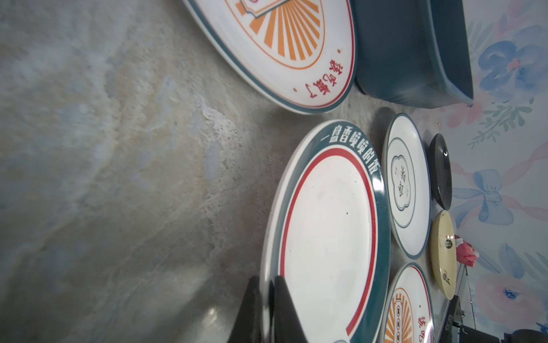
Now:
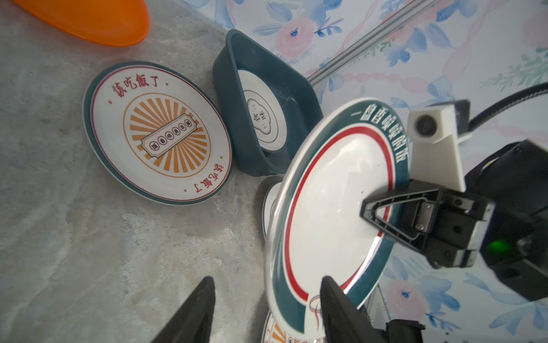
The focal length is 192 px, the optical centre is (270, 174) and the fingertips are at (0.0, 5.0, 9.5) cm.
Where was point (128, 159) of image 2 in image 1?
[216, 5]
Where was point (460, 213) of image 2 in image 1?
out of view
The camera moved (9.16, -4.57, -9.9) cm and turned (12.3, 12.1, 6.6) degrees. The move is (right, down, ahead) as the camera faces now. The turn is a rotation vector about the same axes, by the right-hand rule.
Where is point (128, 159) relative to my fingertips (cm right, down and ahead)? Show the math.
In image 1: (216, 5)
Lens distortion: small
With the camera's turn undone = (216, 5) rotated by (-12.3, -12.1, -6.6) degrees = (164, 65)
Shift in y = 65 - 159 = -94 px
Pixels from centre = 65 - 174 = -109 px
Depth = (focal length · move down - pixels from centre · move ahead) / shift = (192 · (-4.57) - (-109) · (-9.9)) / (-94) = (-877.44 - 1079.1) / (-94) = -1956.54 / (-94) = 20.8 cm
Right of the camera = (x - centre x) · depth / focal length = (128 - 270) · 20.8 / 192 = -15.4 cm
Down from the camera = (y - centre y) · depth / focal length = (159 - 174) · 20.8 / 192 = -1.6 cm
From the fingertips = (right, down, depth) - fingertips = (-15.4, -1.6, 20.8) - (0.0, 5.0, 9.5) = (-15.4, -6.6, 11.3) cm
Would closing now pinch that exact spot? no
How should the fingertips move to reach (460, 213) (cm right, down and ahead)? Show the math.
In image 1: out of view, so can't triangulate
Depth by eye ≈ 18.0 cm
Right of the camera ≈ 17.9 cm
Down from the camera ≈ 3.4 cm
From the fingertips = (right, down, depth) - fingertips = (17.9, 3.4, 18.0) - (0.0, 5.0, 9.5) = (17.9, -1.6, 8.5) cm
Would closing now pinch that exact spot? no
